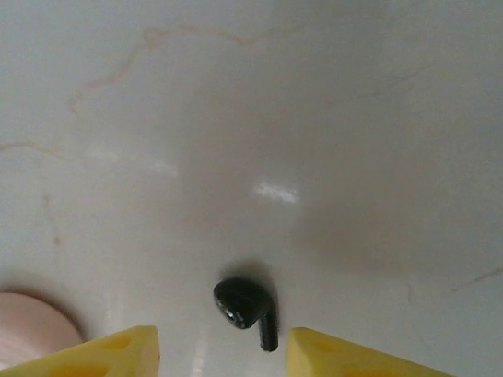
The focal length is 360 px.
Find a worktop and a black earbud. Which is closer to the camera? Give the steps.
Worktop: pixel (293, 104), depth ≈ 8.1 cm
Black earbud: pixel (245, 308), depth ≈ 10.9 cm
Comparison: 8.1 < 10.9
Closer: worktop
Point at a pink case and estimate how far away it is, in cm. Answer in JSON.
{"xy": [12, 329], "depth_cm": 13.0}
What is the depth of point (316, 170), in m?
0.09
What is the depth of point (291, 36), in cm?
7.4
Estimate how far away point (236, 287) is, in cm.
11.2
